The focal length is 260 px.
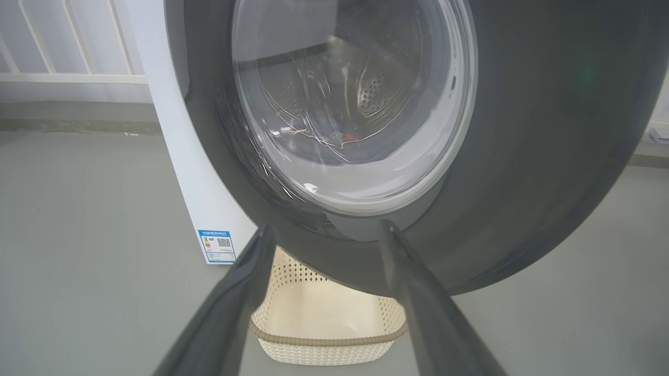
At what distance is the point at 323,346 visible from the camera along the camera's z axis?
353 millimetres

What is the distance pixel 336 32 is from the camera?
36.2 centimetres

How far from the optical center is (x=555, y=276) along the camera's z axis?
0.630 m

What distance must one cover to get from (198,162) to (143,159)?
601 mm

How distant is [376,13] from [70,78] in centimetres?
111.7

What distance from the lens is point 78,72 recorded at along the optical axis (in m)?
0.842

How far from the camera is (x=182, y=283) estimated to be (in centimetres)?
55.3

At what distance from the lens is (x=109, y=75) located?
2.781 ft

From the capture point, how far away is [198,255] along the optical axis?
0.615 meters

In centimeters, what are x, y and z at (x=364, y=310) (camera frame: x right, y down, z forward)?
(6.5, 27.2, 53.6)

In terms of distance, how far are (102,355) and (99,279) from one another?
0.191 metres

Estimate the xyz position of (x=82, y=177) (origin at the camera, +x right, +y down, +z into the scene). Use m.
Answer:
(-0.786, -0.015, 0.763)

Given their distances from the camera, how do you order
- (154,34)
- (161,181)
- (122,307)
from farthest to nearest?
(161,181), (122,307), (154,34)

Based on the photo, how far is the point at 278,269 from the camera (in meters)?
0.538

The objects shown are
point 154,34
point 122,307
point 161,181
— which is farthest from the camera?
point 161,181

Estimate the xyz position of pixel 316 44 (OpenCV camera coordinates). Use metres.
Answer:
(-0.026, -0.202, 0.369)

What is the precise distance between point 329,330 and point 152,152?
2.764 feet

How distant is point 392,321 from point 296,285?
21.7 centimetres

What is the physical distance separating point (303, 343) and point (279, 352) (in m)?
0.062

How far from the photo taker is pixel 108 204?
71.0 cm

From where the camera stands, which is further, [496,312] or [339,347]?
[496,312]

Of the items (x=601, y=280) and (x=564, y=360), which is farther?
(x=601, y=280)

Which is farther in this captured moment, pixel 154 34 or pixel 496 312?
pixel 496 312
